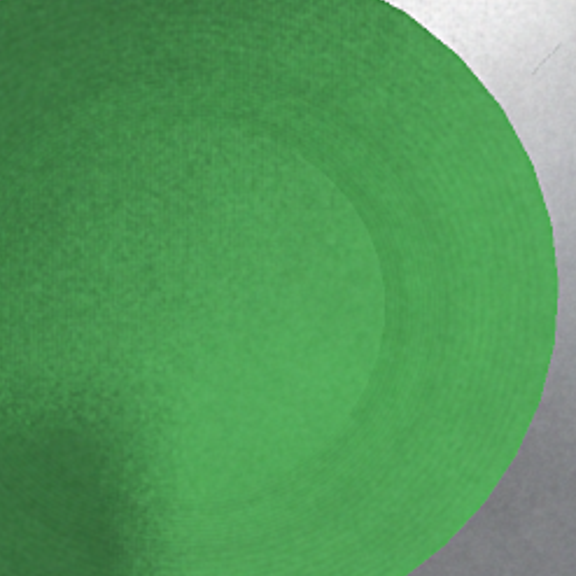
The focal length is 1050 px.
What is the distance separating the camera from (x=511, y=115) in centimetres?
23.1

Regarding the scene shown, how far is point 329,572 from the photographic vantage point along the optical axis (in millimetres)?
246

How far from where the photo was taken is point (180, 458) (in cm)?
24.2

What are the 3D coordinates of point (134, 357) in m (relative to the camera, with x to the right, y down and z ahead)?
(-0.034, 0.016, 0.233)

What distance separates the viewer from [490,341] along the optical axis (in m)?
0.233

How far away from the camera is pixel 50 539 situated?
23.6 cm

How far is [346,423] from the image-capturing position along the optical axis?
0.245m

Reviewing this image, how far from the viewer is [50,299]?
0.741 feet

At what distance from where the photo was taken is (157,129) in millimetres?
218

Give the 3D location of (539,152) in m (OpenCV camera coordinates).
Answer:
(0.054, -0.029, 0.235)

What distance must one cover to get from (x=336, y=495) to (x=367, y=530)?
0.42 inches
